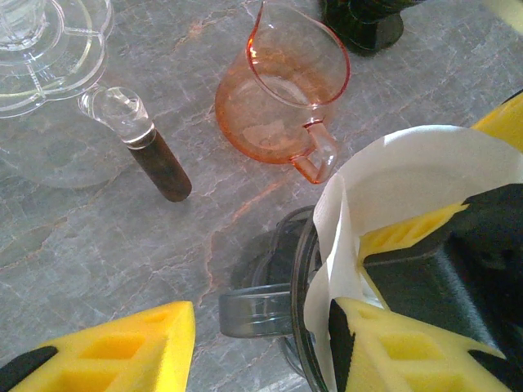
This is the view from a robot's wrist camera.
Which way along the image's horizontal axis does the white paper coffee filter seen at (409, 167) need to go to meet the dripper seen at (304, 270)? Choose left or right.
A: right
B: left

B

Getting the white paper coffee filter seen at (409, 167) to the brown-tipped handle seen at (159, 163) means moving it which way on screen, right or left?
A: right
B: left

B

does moving the dripper seen at (304, 270) to the brown-tipped handle seen at (159, 163) mean bringing it closer to the camera or farther from the camera?
A: closer
B: farther

B

Hey, can you tell me whether the white paper coffee filter seen at (409, 167) is closer to the camera or farther from it than the brown-tipped handle seen at (159, 163)?
A: closer
B: farther

A

With respect to the picture, does the dripper seen at (304, 270) head down or up to reach the brown-tipped handle seen at (159, 163)?
A: down
B: up

B

